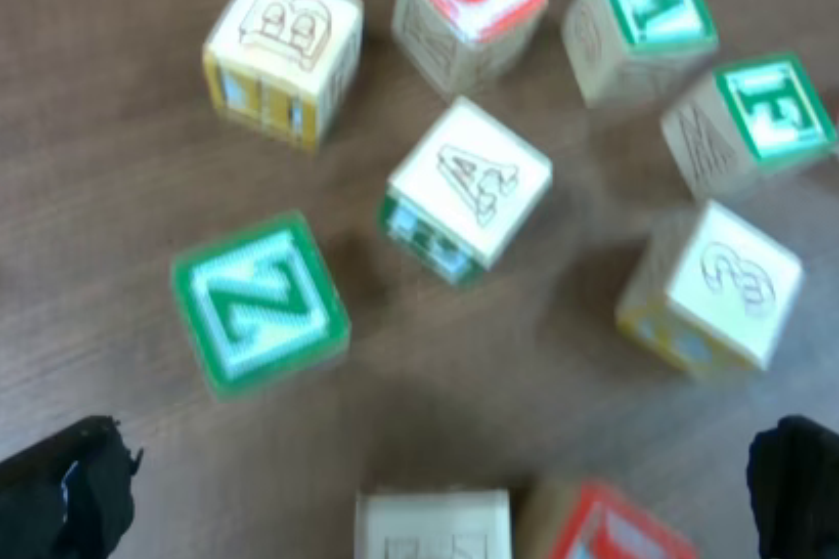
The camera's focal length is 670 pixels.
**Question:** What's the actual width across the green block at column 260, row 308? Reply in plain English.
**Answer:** The real-world width of the green block at column 260, row 308 is close to 30mm.

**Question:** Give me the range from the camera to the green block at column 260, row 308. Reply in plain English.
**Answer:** As far as I can tell, the green block at column 260, row 308 is 139mm from the camera.

